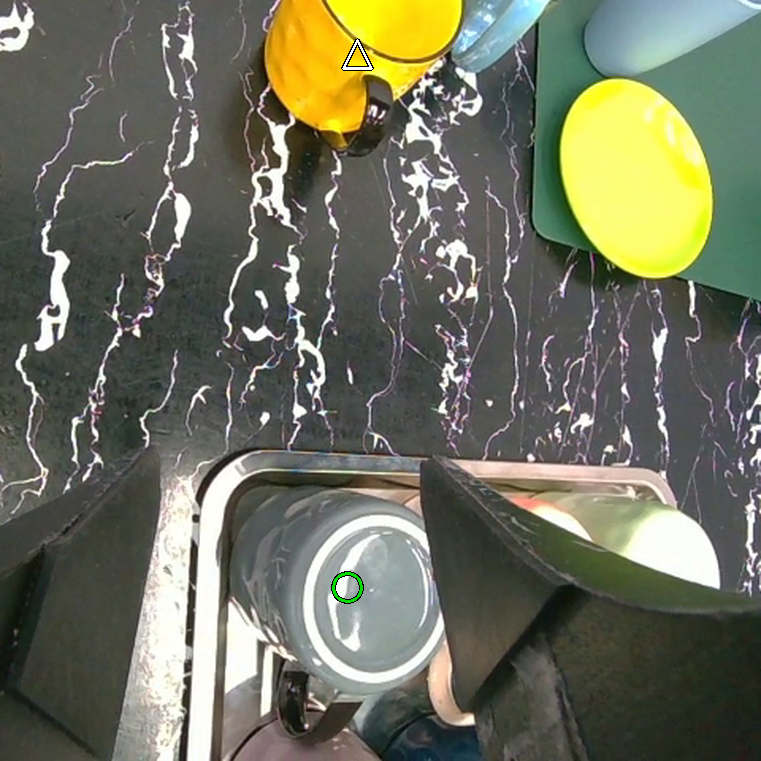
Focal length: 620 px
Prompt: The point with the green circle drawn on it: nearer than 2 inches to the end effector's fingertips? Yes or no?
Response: No.

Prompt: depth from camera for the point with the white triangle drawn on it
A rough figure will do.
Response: 12 inches.

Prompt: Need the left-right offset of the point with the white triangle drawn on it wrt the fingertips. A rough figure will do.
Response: Right by 1 inch.

